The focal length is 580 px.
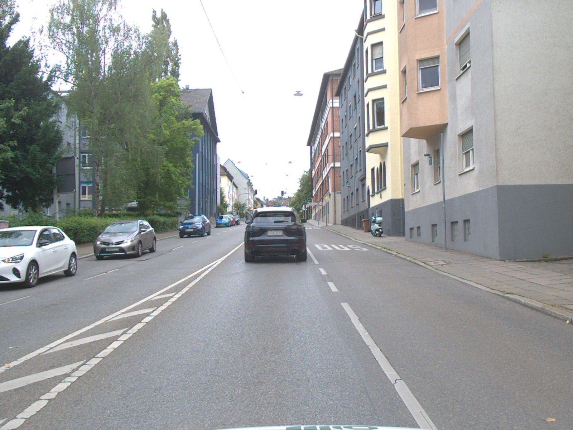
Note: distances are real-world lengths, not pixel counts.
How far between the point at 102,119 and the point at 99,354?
3513cm

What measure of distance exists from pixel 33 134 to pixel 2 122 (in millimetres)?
4943

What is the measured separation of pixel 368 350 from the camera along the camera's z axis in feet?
22.4

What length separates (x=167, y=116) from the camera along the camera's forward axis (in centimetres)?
5033

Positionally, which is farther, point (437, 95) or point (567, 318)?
point (437, 95)

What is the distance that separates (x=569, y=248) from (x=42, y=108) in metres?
21.4

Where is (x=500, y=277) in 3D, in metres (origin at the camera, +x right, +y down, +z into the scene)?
(5.06, 1.42, 13.52)

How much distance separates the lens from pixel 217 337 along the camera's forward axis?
7616 mm

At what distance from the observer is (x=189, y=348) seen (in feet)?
23.3

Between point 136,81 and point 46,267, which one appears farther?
point 136,81

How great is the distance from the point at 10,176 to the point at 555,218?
20836mm

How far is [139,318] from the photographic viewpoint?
905cm

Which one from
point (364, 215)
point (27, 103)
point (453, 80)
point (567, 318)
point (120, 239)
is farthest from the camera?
point (364, 215)

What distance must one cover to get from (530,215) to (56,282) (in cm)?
1344

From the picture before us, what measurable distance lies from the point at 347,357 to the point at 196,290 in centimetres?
619

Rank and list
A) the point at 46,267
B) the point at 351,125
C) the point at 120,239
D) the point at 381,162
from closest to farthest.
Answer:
the point at 46,267
the point at 120,239
the point at 381,162
the point at 351,125

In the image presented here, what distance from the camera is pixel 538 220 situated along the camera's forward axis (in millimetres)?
16777

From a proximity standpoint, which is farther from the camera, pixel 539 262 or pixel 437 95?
pixel 437 95

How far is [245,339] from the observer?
24.7 feet

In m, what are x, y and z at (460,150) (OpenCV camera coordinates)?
(6.22, -2.20, 20.49)

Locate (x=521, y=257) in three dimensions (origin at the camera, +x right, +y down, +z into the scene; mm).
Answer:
(6872, 1190, 16711)

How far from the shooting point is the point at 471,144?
64.6 feet

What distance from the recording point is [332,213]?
7384 centimetres
